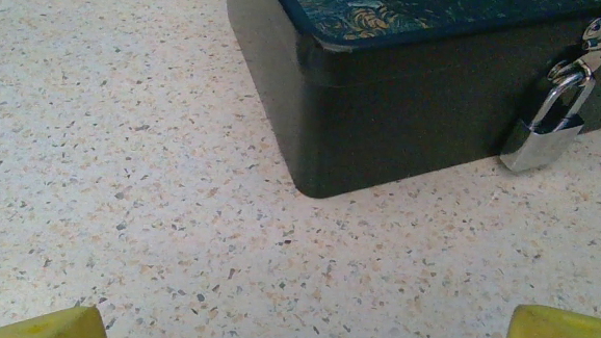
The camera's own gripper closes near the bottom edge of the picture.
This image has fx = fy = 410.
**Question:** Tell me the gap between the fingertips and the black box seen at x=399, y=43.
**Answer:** Close to 92 mm.

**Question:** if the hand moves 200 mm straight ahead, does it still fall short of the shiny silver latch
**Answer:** Nope

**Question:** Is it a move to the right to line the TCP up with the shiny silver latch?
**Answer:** Yep

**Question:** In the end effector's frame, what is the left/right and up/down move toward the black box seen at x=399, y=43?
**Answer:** Move the gripper 31 mm right and 53 mm up.

